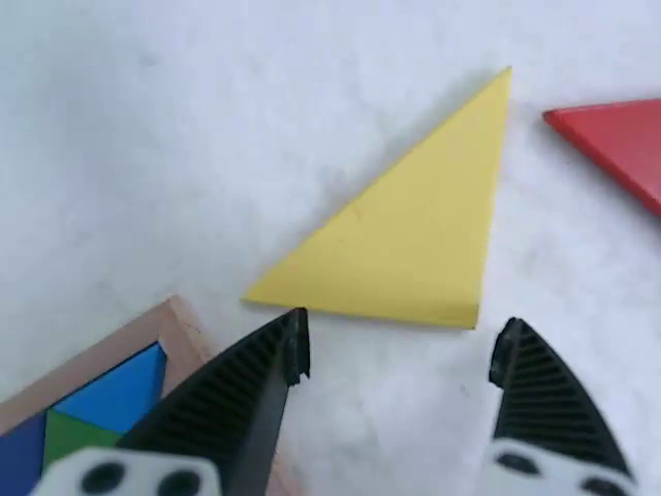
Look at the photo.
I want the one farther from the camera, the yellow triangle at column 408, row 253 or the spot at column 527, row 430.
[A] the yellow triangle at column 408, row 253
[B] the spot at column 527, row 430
[A]
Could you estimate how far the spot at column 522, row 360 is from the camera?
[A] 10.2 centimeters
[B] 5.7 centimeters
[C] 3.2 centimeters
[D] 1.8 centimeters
[A]
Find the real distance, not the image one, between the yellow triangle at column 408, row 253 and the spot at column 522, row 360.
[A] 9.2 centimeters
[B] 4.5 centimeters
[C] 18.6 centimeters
[B]
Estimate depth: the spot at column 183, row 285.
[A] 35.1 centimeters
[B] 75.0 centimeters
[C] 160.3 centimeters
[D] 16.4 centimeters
[D]
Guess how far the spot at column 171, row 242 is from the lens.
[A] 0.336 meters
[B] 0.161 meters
[B]
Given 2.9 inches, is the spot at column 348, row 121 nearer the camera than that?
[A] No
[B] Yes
[A]
